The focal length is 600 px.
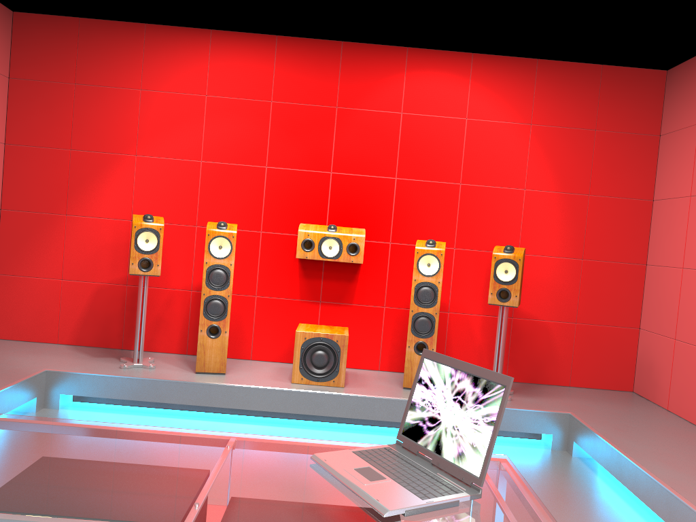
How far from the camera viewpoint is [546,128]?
4.63 m

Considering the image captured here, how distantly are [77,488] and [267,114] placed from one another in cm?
370

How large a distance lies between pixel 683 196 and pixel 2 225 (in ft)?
16.5

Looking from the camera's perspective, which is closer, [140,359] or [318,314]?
[140,359]

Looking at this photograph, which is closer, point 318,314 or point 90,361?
point 90,361

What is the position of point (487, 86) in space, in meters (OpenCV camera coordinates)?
(1.07, -1.33, 4.62)

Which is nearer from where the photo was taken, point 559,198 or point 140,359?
point 140,359

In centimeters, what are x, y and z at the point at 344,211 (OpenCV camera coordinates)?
(-2, -38, 464)

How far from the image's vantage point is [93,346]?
4667 millimetres

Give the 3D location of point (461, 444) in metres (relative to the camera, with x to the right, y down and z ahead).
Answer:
(0.28, 0.45, 1.47)

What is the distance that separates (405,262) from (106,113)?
255 cm

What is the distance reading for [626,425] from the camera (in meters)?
3.74

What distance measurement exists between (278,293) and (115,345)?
1322 millimetres

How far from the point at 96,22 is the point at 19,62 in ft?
2.16

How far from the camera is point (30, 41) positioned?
4568mm

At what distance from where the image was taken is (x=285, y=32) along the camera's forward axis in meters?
4.59

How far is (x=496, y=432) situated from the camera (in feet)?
4.58

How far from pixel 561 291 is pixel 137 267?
315cm

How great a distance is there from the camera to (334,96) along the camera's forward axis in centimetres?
460

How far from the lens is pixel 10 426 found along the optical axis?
1.60 m

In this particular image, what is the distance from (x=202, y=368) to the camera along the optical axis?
4.12 metres
